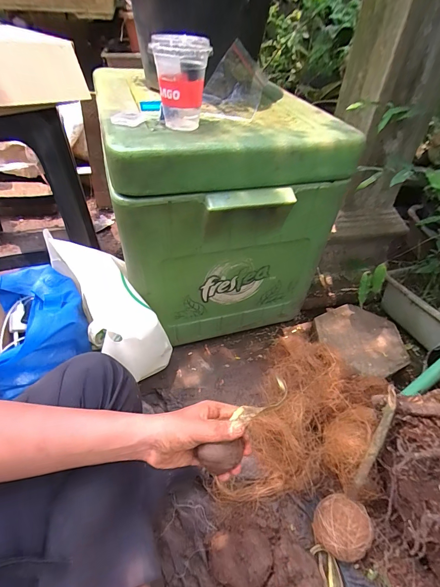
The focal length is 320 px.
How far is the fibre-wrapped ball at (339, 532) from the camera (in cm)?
51.5
